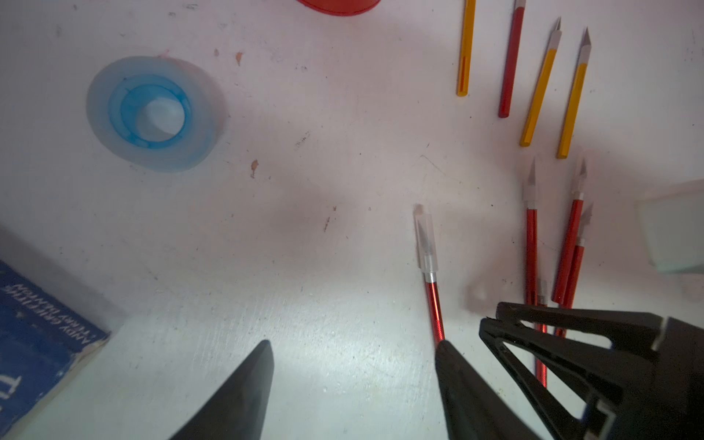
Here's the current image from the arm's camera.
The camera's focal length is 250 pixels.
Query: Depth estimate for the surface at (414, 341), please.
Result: 18.2 cm
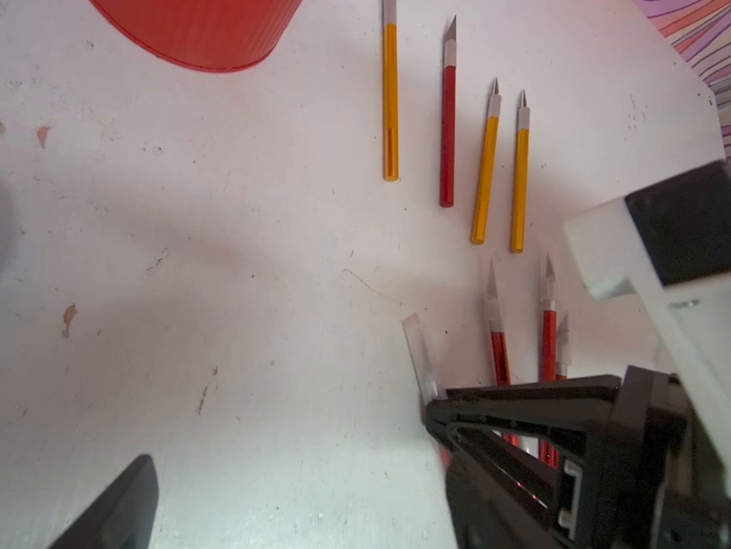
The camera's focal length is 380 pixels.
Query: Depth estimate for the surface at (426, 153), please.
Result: 24.4 cm
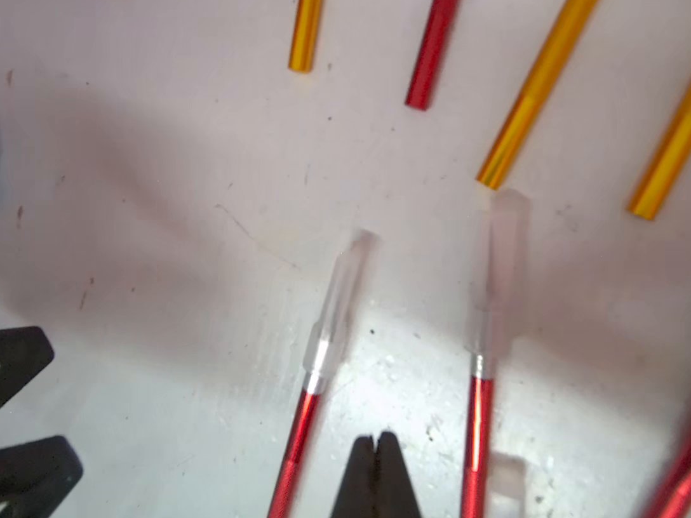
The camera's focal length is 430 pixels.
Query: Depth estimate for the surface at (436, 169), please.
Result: 13.6 cm
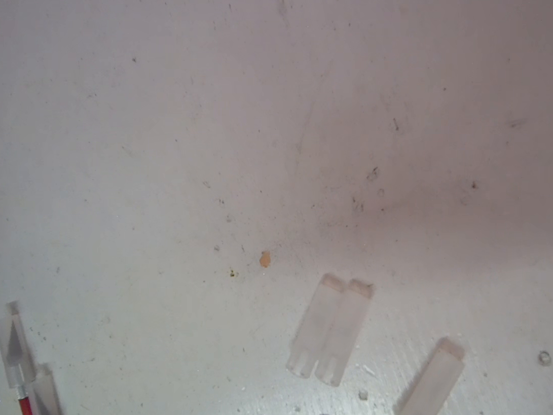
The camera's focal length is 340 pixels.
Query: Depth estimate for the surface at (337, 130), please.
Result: 16.0 cm
